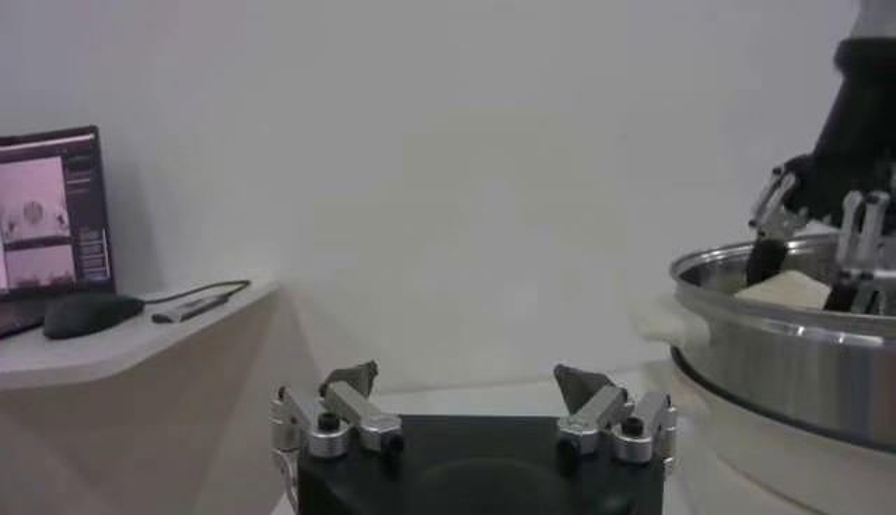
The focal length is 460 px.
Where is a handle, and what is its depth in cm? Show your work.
Pixel: (664, 321)
Edges: (630, 320), (703, 320)
Apparent size = 703 − 630 = 73 px
Real size ≈ 5.2 cm
Depth = focal length × real size / apparent size = 460 × 5.2 / 73 = 32.8 cm
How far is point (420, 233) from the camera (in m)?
0.702
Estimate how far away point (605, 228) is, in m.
0.675
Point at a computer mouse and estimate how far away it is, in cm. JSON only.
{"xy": [81, 314], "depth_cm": 50.3}
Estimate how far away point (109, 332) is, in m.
0.501
